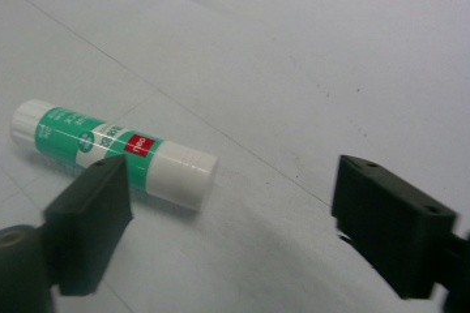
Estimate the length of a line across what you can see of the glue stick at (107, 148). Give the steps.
Physical size: about 9.6 cm
Edges: (13, 115), (210, 185)
Size in the image = sqrt((210 - 13)^2 + (185 - 115)^2) = 209 px
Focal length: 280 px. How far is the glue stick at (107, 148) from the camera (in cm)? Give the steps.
Distance = focal length * physical size / size in the image = 280 * 9.6 / 209 = 12.9 cm
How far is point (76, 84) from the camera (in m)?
0.17
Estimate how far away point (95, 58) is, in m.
0.19
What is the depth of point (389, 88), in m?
0.19
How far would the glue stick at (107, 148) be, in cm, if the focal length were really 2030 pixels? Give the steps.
Distance = focal length * physical size / size in the image = 2030 * 9.6 / 209 = 93.2 cm
